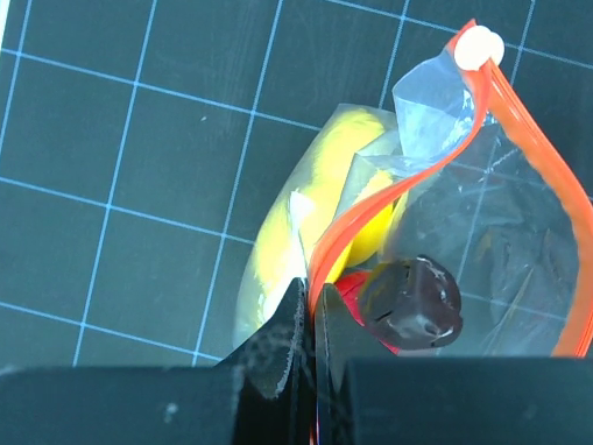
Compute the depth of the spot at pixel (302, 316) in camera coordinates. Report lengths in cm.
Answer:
Relative to the camera, the spot at pixel (302, 316) sits at a depth of 11.2 centimeters.
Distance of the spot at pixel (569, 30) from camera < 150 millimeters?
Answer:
No
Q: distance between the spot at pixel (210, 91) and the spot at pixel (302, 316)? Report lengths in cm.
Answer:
In the real scene, the spot at pixel (210, 91) and the spot at pixel (302, 316) are separated by 32.5 centimeters, point to point.
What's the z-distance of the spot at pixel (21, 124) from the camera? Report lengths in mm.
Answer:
The range from the camera to the spot at pixel (21, 124) is 409 millimeters.
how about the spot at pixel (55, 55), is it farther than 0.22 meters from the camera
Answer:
Yes
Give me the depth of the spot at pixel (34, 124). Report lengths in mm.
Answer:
The spot at pixel (34, 124) appears at a camera distance of 409 millimeters.
